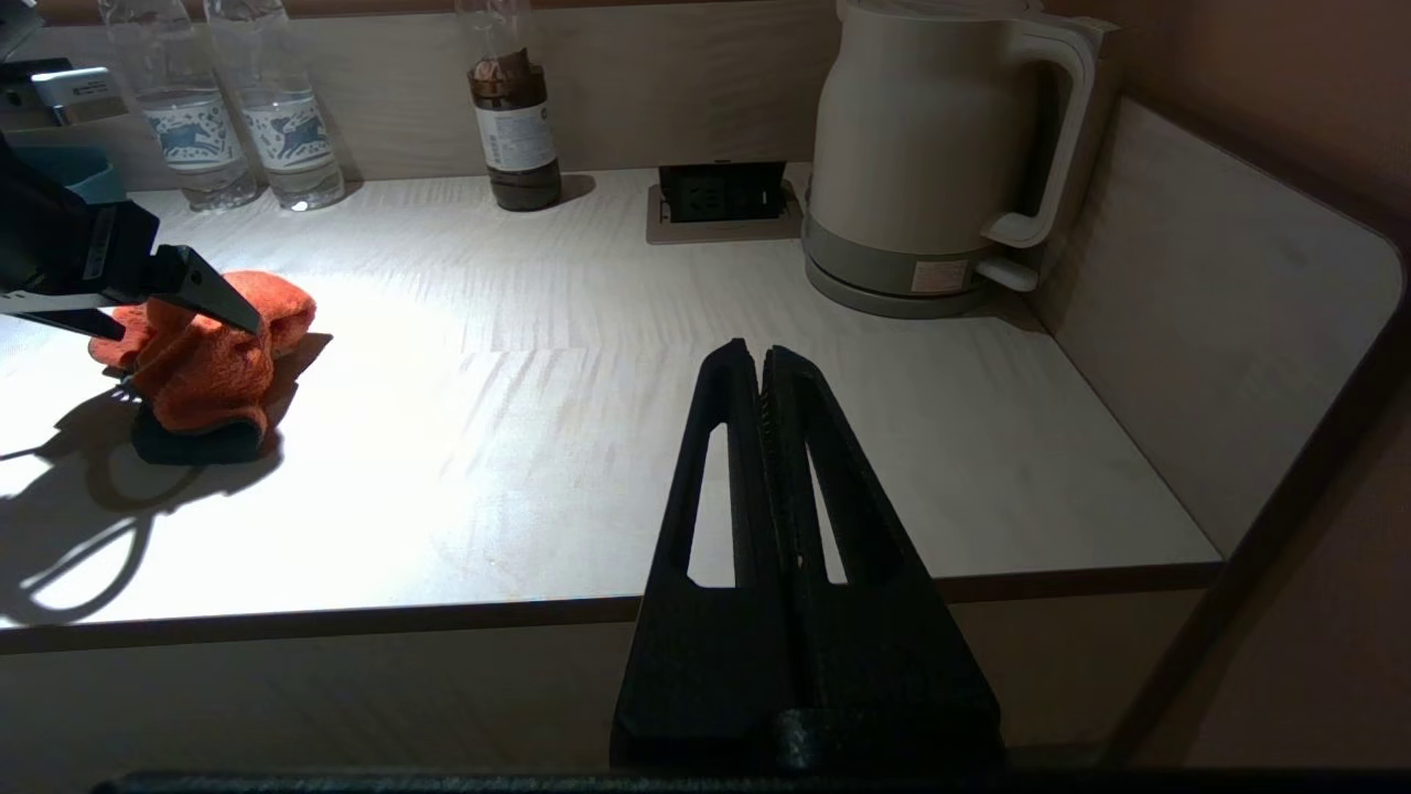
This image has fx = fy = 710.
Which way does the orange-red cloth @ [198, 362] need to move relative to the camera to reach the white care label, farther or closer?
Farther.
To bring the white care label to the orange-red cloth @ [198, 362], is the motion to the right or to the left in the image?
Left.
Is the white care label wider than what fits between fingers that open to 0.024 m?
Yes.
